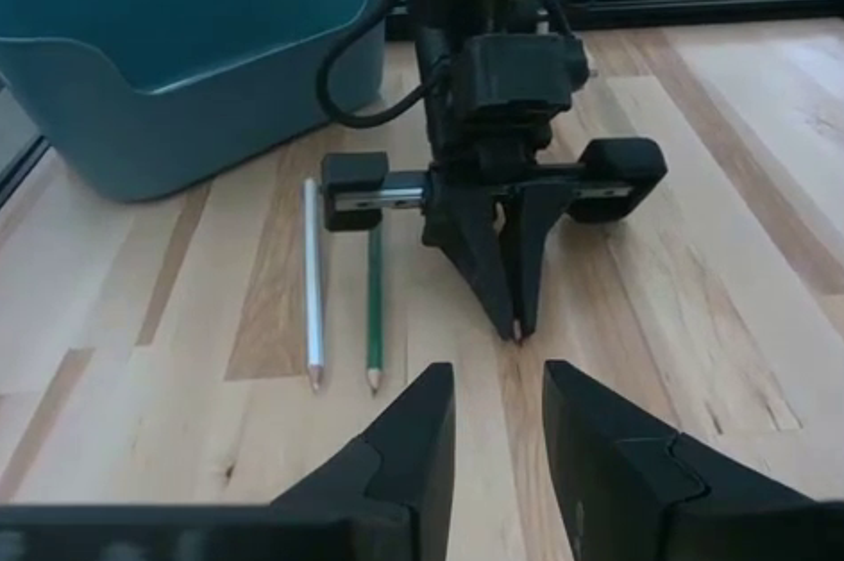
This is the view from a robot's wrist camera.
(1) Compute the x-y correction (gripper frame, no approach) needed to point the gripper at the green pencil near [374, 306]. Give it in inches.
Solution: Left by 1.9 inches, down by 2.6 inches
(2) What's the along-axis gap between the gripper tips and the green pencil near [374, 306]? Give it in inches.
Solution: Roughly 7.6 inches
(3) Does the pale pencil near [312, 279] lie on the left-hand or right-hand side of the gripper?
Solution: Left
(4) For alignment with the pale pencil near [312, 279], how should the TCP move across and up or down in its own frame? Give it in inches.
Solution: Left by 3.4 inches, down by 2.3 inches
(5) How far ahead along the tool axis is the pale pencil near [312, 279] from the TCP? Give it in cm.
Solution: Roughly 21.3 centimetres
